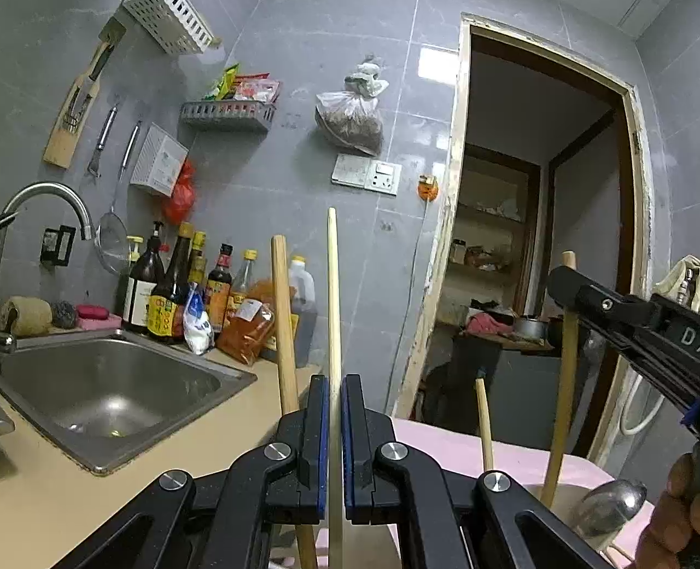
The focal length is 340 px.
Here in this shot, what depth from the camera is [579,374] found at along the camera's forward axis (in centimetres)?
113.0

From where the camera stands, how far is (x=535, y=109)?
1.584m

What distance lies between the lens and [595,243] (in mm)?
1274

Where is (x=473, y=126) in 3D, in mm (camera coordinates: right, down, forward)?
(848, -1079, 2000)

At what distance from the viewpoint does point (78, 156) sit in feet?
1.562

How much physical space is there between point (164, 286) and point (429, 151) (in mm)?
730

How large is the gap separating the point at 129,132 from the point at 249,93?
336 mm

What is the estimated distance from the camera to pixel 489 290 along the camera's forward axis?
2.081m

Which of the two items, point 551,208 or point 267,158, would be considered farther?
point 551,208

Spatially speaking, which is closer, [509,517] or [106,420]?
[509,517]

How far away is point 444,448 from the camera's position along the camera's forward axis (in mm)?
425

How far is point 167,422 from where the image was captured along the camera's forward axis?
31.8cm

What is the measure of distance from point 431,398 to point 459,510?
1790mm

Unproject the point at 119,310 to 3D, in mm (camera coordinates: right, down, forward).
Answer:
(-588, 61, 711)

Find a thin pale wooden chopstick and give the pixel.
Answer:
(333, 313)

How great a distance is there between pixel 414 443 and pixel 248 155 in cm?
81.9

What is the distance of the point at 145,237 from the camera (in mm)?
770

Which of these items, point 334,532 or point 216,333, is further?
point 216,333
